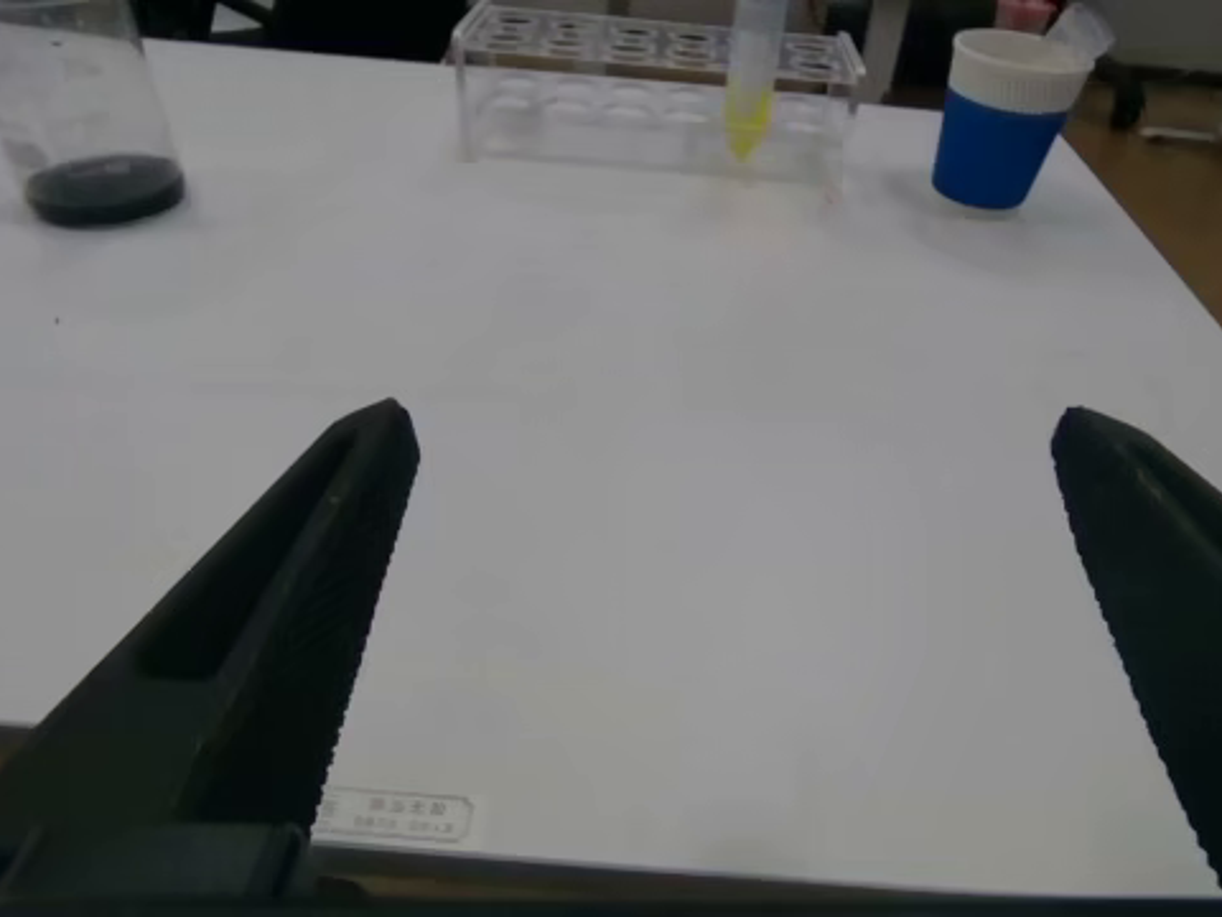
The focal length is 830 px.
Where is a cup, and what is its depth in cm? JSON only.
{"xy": [1022, 72], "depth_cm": 44.0}
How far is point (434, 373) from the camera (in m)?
0.35
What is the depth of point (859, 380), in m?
0.37
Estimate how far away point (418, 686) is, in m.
0.24
